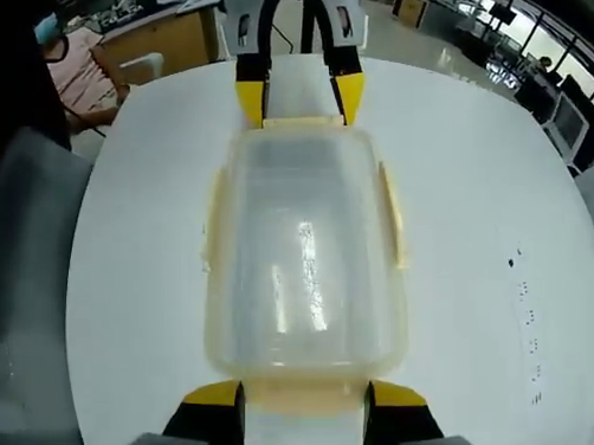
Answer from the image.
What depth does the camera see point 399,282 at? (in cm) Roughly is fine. Point 399,282 has a depth from the camera of 23 centimetres.
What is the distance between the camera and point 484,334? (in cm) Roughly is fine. From the lens, point 484,334 is about 21 centimetres away.
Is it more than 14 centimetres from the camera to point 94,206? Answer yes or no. Yes
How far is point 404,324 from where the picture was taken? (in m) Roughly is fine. From the lens, point 404,324 is about 0.21 metres away.
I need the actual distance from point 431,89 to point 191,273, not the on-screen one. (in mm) The distance of point 431,89 from point 191,273 is about 565 millimetres.
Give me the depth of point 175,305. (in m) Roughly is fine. From the viewpoint of this photo, point 175,305 is 0.21 metres away.
